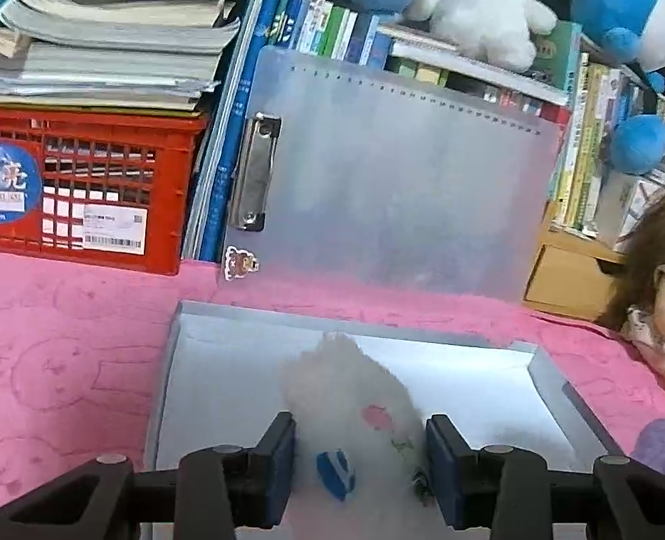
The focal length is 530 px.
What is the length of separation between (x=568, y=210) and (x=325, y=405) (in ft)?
1.96

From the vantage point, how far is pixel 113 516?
2.84 inches

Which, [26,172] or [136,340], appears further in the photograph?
[26,172]

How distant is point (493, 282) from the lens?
0.56 metres

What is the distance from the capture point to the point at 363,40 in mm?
469

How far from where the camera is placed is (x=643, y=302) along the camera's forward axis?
562 mm

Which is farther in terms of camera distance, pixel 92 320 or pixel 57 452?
pixel 92 320

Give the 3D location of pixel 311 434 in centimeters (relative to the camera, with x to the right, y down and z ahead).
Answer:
(-0.6, 4.1, 12.9)

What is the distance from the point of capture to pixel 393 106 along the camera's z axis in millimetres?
473

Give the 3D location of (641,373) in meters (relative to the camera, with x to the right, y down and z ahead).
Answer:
(0.338, 0.111, 0.505)

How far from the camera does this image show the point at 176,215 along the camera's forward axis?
456 millimetres

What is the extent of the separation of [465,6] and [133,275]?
443 mm

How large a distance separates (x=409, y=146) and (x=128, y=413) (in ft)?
1.12

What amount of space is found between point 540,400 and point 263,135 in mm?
324

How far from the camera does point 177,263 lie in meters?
0.48

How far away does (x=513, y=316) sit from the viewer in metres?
0.55

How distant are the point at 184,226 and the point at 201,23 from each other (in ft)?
0.63

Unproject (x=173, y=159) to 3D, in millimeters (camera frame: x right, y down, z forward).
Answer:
(-137, -96, 436)

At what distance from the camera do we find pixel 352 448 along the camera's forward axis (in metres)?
0.13

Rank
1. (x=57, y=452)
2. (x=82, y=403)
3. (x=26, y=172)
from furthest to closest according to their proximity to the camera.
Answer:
1. (x=26, y=172)
2. (x=82, y=403)
3. (x=57, y=452)

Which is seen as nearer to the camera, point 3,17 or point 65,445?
point 65,445

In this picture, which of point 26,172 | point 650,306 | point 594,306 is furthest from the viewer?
point 594,306

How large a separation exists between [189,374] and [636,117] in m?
0.58
